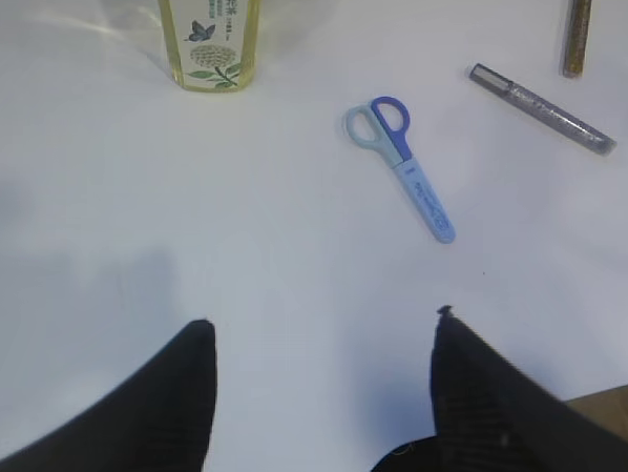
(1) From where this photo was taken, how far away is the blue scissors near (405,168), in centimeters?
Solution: 38.3 centimeters.
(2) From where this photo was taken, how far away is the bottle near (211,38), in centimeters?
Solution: 31.1 centimeters.
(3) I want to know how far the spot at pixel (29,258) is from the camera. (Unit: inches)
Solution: 13.0 inches.
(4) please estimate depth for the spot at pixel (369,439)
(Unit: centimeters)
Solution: 34.0 centimeters.
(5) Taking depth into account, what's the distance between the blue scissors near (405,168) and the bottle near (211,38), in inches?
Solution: 6.5 inches.
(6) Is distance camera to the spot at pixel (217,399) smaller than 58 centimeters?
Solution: Yes.
